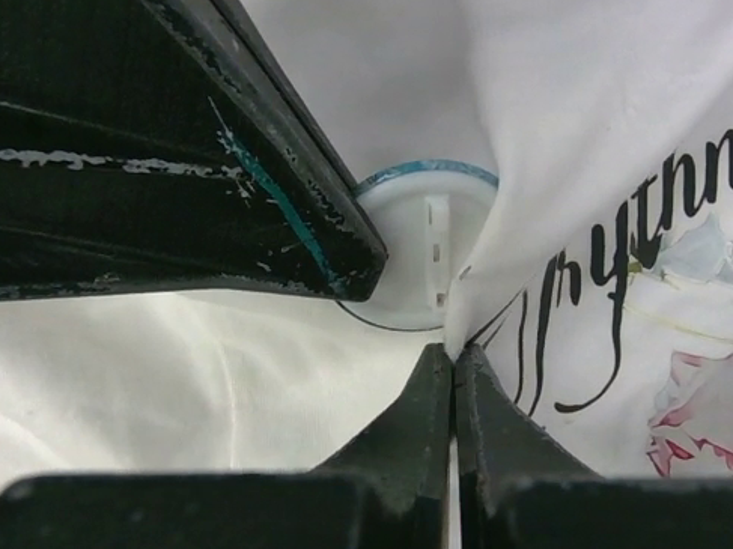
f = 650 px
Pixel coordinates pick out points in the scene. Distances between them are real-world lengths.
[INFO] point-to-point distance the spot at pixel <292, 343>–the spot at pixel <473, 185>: 83 millimeters
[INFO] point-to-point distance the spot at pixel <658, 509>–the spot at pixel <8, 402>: 202 millimeters
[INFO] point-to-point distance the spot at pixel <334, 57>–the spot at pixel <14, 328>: 119 millimeters
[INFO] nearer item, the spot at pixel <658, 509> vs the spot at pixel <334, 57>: The spot at pixel <658, 509>
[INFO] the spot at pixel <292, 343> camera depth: 186 millimeters
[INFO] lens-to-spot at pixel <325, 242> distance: 121 millimeters
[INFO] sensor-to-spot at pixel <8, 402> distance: 196 millimeters
